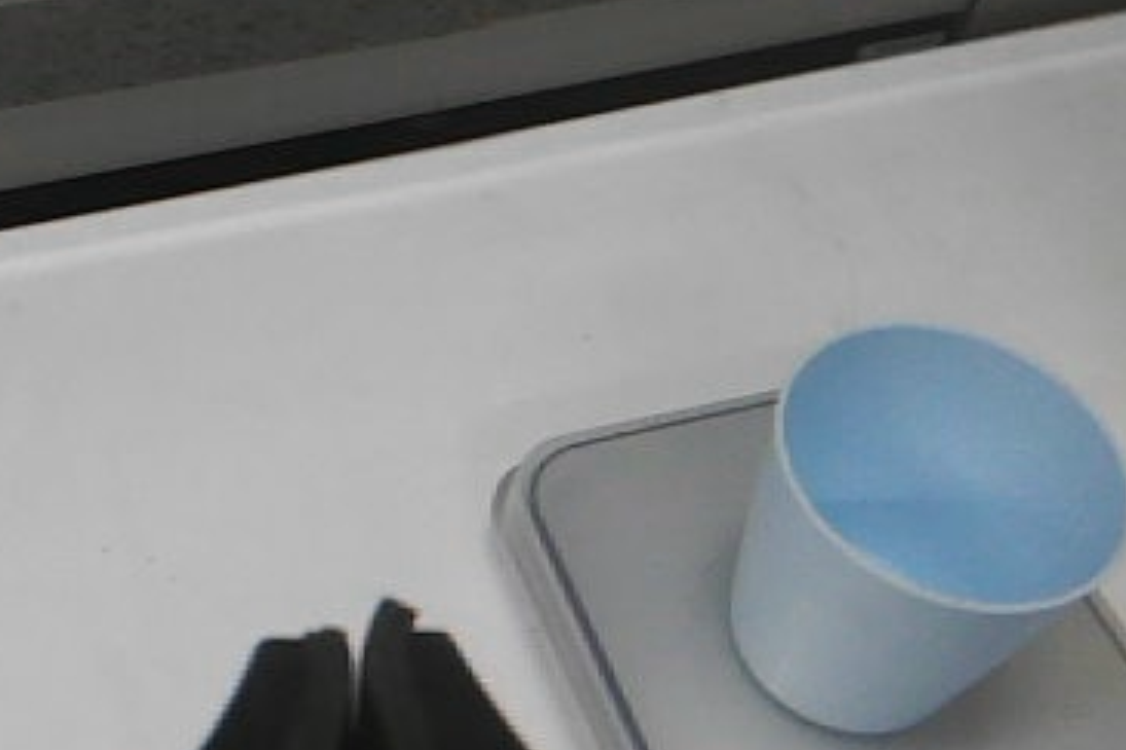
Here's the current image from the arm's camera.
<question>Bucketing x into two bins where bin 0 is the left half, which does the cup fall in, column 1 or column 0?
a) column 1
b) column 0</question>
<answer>a)</answer>
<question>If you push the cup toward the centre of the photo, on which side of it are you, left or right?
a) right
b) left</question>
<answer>a)</answer>
